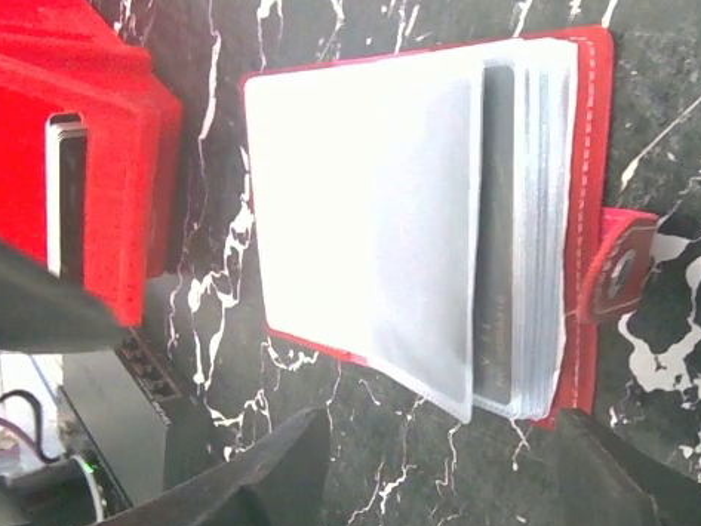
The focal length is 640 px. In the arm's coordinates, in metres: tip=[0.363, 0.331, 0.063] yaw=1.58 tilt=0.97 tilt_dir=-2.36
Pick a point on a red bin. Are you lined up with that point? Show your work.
Red bin: pixel (17, 58)
Spot straight below the gripper: (519, 392)
Gap right in the picture ≈ -0.219 m
Gap up in the picture ≈ 0.104 m
Picture right, in the arm's axes = (cos(yaw), sin(yaw)) = (cos(1.58), sin(1.58)) = (-0.009, 1.000)
Picture up, in the arm's axes = (-sin(yaw), cos(yaw)) = (-1.000, -0.009)
Move = gap right × picture right + gap up × picture up = -0.219 × (-0.009, 1.000) + 0.104 × (-1.000, -0.009) = (-0.102, -0.220) m
Target = tip + move = (0.363, 0.331) + (-0.102, -0.220) = (0.261, 0.111) m
Distance to move = √((-0.102)² + (-0.220)²) = 0.242 m
Lined up (within 0.02 m)? 0.242 ≥ 0.02, so no
